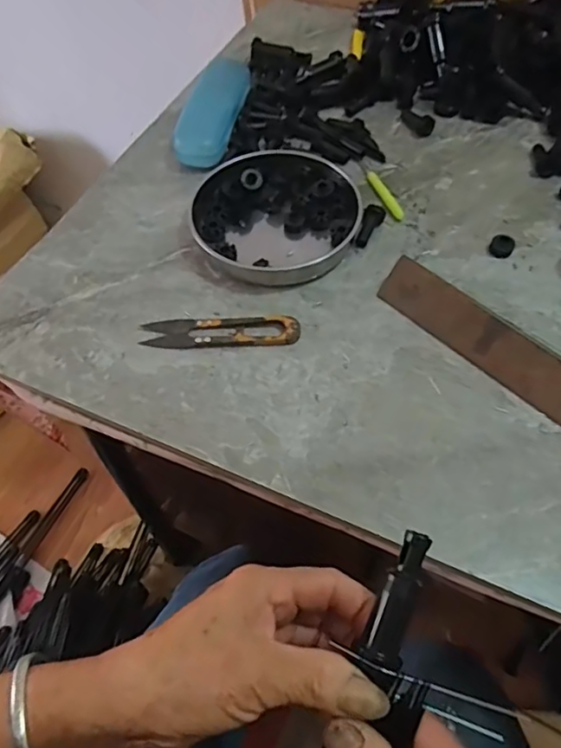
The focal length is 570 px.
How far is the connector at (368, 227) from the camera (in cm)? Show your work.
Edge pixels: (377, 205), (362, 249)
True size: about 3.9 cm
Size in the image = sqrt((377 - 362)^2 + (249 - 205)^2) = 46 px
Depth = focal length * true size / size in the image = 570 * 3.9 / 46 = 48.3 cm
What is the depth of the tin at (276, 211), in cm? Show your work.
Edge pixels: (189, 218), (362, 218)
True size: about 14.5 cm
Size in the image = 362 - 189 = 173 px
Depth = focal length * true size / size in the image = 570 * 14.5 / 173 = 47.8 cm
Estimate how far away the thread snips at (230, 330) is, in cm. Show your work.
Edge pixels: (140, 342), (299, 337)
True size: about 11.8 cm
Size in the image = sqrt((299 - 140)^2 + (342 - 337)^2) = 159 px
Depth = focal length * true size / size in the image = 570 * 11.8 / 159 = 42.3 cm
